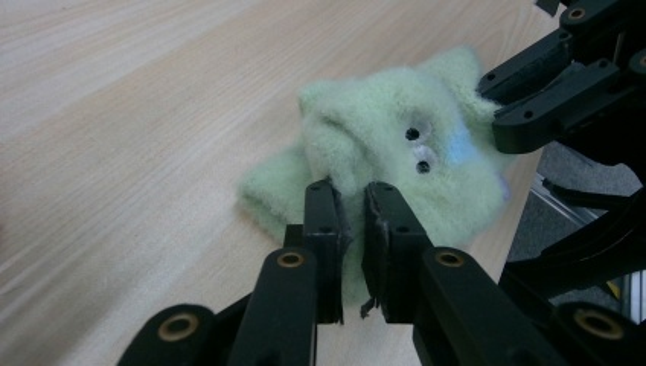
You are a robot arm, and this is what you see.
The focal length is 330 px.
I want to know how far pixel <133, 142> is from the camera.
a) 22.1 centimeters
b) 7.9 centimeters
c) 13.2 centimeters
c
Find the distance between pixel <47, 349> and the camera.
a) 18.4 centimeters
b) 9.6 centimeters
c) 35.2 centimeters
b
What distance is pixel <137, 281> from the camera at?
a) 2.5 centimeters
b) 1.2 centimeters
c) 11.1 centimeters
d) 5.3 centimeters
c
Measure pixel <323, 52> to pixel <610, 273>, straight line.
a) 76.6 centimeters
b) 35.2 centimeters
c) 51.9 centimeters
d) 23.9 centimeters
b
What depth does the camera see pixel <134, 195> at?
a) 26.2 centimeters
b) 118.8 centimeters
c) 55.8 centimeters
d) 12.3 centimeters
d
